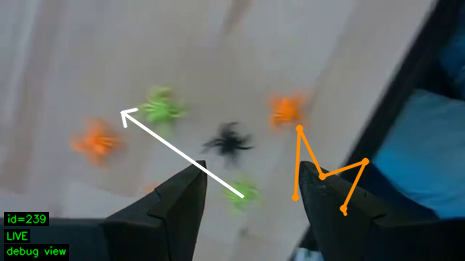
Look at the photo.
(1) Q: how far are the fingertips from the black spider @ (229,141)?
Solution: Something like 6.2 cm.
